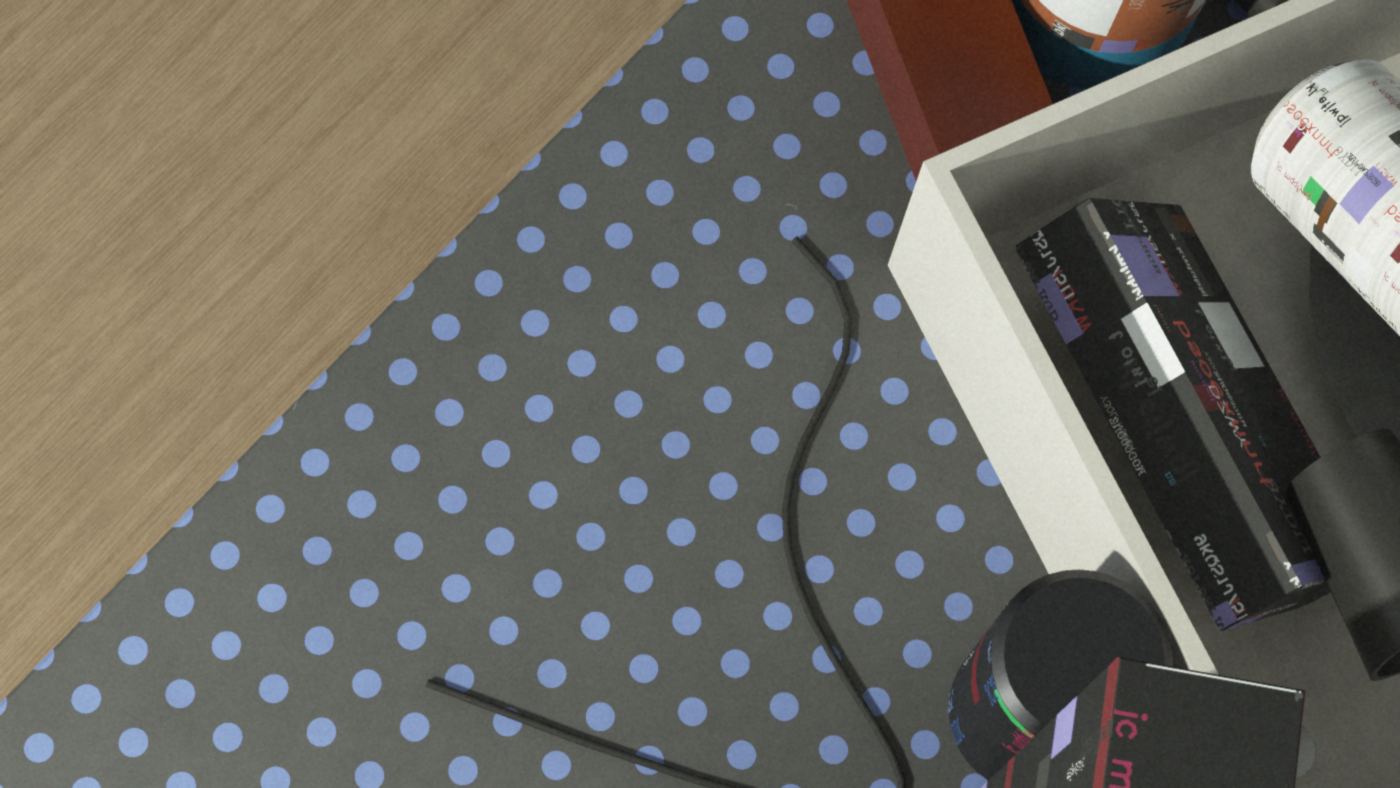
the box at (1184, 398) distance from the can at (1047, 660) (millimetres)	125
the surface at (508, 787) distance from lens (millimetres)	1055
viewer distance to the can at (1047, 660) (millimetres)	955
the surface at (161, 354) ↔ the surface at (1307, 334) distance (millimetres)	1127
